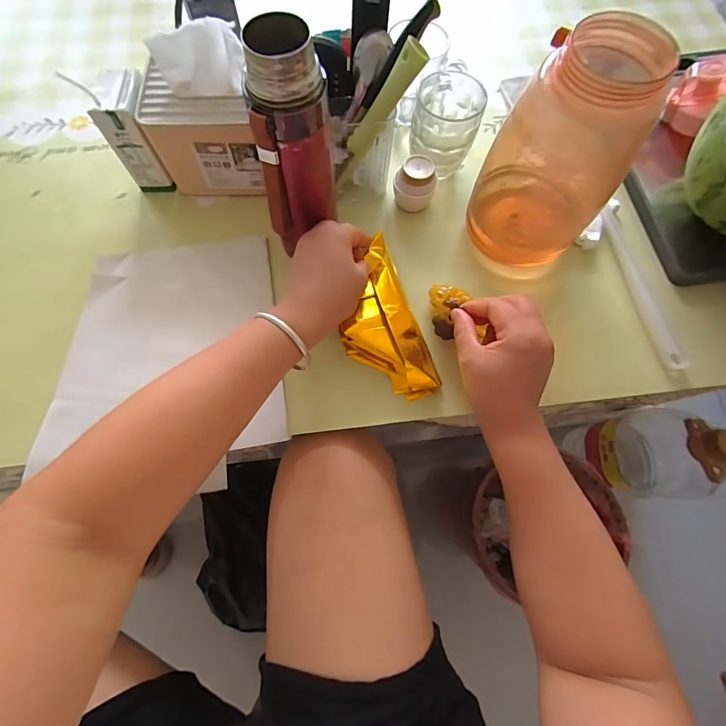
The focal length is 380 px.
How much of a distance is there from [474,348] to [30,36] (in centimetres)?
78.3

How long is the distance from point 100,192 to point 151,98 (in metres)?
0.146

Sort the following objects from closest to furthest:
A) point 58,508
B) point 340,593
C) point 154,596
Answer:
point 58,508 → point 340,593 → point 154,596

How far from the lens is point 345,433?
1.306ft

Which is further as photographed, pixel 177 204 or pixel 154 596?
pixel 154 596

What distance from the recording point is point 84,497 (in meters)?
0.200

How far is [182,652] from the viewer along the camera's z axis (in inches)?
28.02

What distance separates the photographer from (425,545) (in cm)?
110.5

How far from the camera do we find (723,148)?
0.359m

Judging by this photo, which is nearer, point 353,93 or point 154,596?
point 353,93

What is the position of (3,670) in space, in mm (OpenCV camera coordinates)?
(-152, 130, 156)

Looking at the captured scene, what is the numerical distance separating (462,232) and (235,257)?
27.7 centimetres

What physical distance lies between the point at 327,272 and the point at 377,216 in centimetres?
19.3

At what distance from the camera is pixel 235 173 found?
435mm

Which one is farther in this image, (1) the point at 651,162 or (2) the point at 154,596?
(2) the point at 154,596

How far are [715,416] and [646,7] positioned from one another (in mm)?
878

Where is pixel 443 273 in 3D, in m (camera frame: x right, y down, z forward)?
(0.097, -0.108, 0.452)

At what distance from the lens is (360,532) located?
1.144 feet

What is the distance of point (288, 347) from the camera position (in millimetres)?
303

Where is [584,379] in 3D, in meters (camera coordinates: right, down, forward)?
(0.238, 0.017, 0.408)

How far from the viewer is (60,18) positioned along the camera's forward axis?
0.566 meters

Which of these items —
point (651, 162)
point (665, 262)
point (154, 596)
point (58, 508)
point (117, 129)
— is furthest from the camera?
point (154, 596)

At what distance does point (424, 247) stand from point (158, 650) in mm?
845
